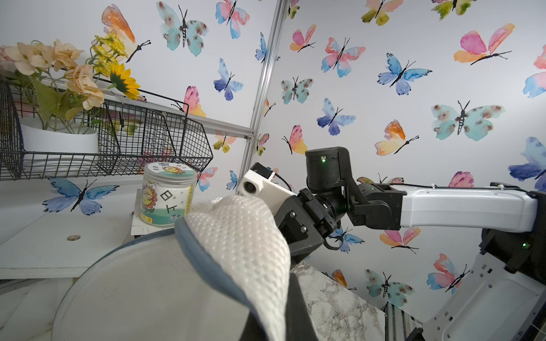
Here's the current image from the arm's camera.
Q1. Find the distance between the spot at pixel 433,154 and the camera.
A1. 0.581 metres

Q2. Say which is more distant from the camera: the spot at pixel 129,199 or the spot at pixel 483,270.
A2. the spot at pixel 129,199

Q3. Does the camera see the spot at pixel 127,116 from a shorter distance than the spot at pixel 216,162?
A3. yep

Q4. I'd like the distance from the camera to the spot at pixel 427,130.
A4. 0.585 metres

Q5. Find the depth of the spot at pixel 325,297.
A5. 0.612 metres

